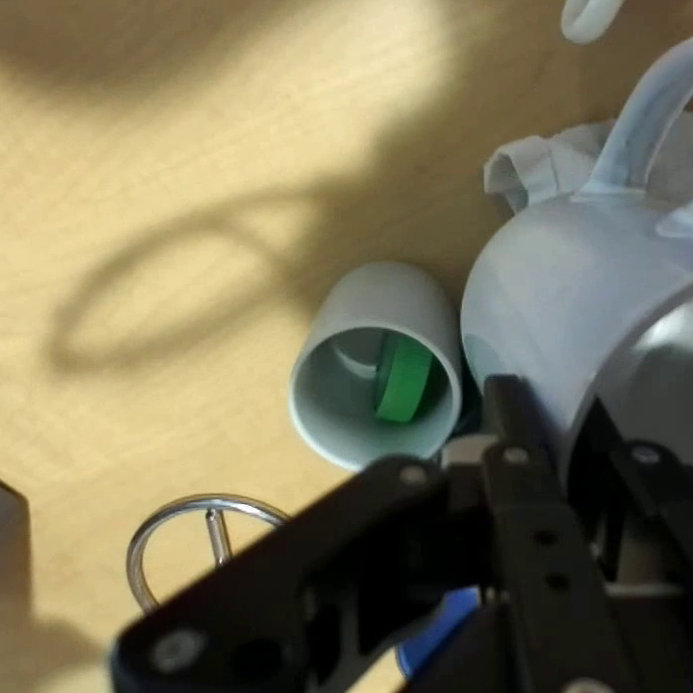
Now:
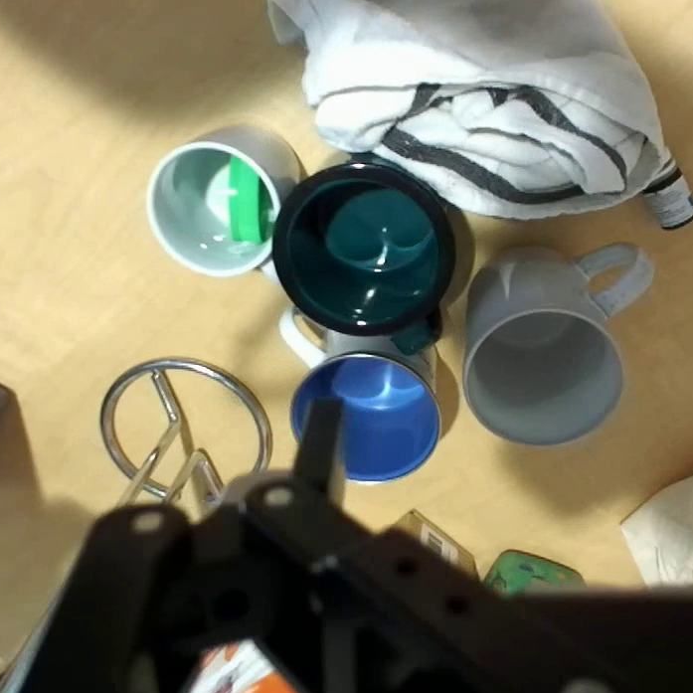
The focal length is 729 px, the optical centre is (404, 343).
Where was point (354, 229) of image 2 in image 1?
hidden
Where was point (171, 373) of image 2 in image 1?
[229, 514]
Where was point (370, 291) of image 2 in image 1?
hidden
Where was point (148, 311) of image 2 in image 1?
[220, 443]
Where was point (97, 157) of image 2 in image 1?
[204, 264]
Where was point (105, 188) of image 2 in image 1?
[204, 300]
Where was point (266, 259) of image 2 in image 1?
hidden
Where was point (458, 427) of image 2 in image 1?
hidden
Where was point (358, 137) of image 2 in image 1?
hidden
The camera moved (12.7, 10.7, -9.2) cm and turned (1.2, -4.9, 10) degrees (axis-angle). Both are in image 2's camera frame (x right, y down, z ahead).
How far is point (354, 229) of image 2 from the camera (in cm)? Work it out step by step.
In image 1: hidden, so can't triangulate
Depth ~ 47.5 cm
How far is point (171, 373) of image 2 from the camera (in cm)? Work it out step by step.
In image 1: (229, 514)
Lens distortion: small
Without the rotation = (229, 514) rotated by (-1.2, 4.9, -10) degrees = (326, 550)
Parallax in y = 550 - 373 = 177 px
Pixels from centre = 550 - 343 = 207 px
Depth = (focal length * move down - pixels from centre * move ahead) / parallax = (729 * 10.7 - 207 * (-9.2)) / 177 = (7800.3 - (-1904.4)) / 177 = 9704.7 / 177 = 54.8 cm
